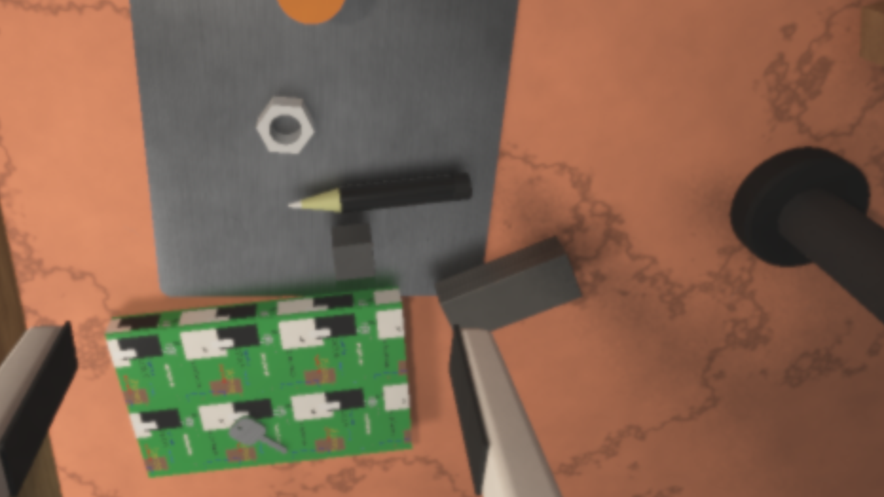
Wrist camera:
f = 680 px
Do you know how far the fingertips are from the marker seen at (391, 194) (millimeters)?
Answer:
344 mm.
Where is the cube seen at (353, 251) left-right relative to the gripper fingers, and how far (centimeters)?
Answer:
Right by 2.2 cm.
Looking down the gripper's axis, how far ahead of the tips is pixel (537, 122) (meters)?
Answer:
0.333 m.
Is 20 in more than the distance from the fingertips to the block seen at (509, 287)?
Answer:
Yes.
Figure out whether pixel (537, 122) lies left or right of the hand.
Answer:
Right.
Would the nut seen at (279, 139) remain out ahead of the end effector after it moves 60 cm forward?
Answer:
No.
